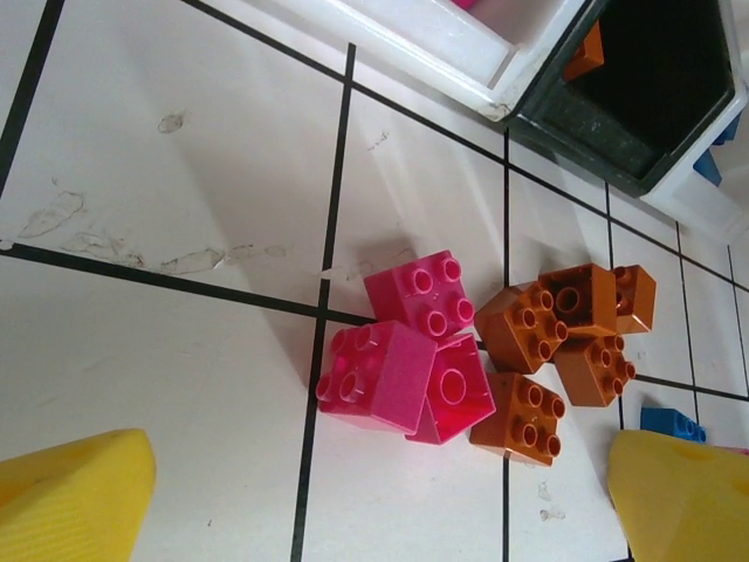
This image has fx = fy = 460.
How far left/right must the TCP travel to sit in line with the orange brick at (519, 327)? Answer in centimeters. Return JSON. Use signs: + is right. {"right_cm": 6}
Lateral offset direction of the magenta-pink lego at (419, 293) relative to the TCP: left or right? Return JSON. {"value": "right"}
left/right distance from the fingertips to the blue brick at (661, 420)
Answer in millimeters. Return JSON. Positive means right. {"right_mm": 168}
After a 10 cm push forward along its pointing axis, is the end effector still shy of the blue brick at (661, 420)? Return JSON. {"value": true}
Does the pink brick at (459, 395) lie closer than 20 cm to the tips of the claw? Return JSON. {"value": true}
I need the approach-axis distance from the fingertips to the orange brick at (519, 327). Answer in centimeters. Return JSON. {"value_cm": 10}
